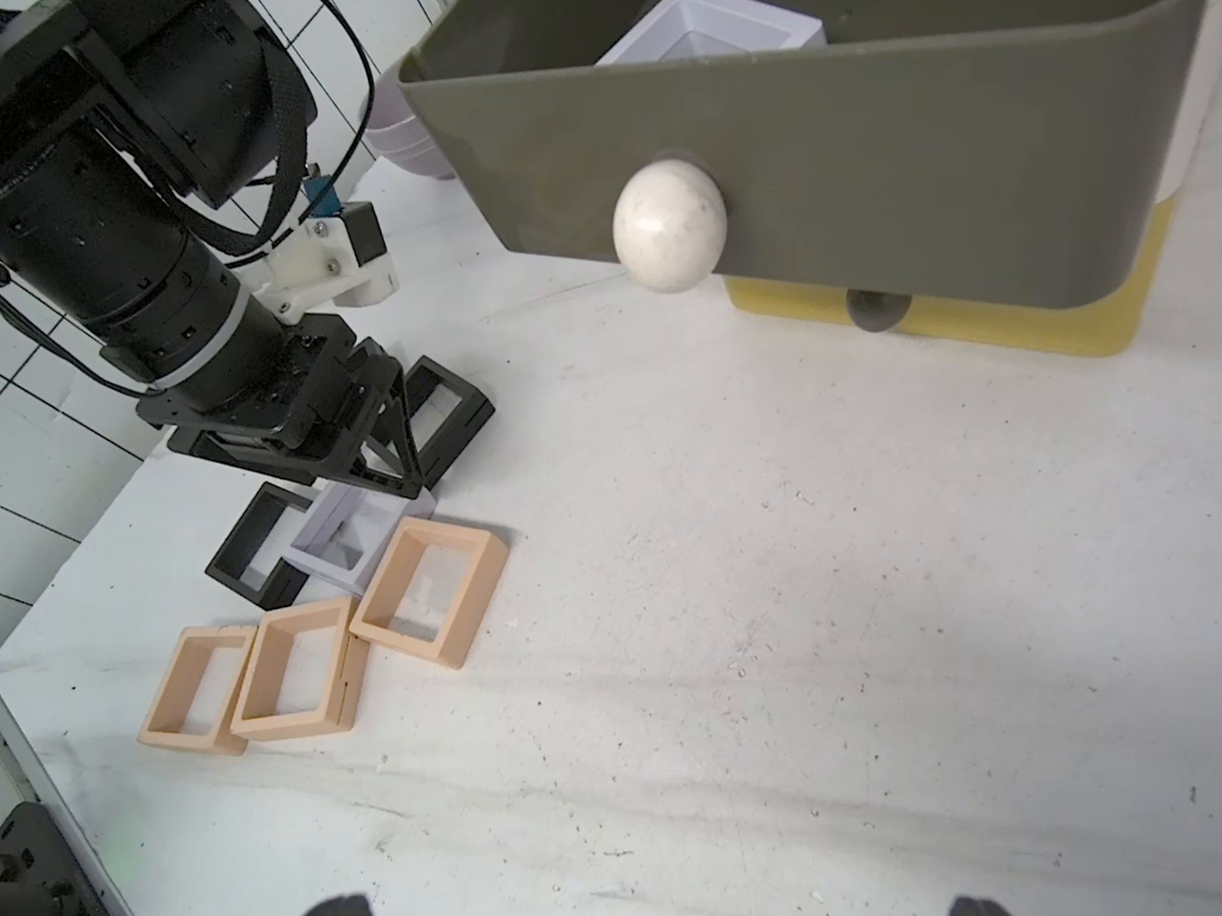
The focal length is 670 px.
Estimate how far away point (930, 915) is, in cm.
23.5
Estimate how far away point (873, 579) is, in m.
0.294
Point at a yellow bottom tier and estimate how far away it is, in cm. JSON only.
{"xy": [1092, 331], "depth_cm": 28.7}
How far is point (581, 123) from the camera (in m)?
0.172
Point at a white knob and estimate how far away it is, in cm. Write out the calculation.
Location: (672, 218)
Endpoints: (613, 226), (726, 226)
Span in pixels = 726 - 613 = 113 px
Actual span: about 2.8 cm
Depth = focal length * actual span / span in pixels = 670 * 2.8 / 113 = 16.6 cm
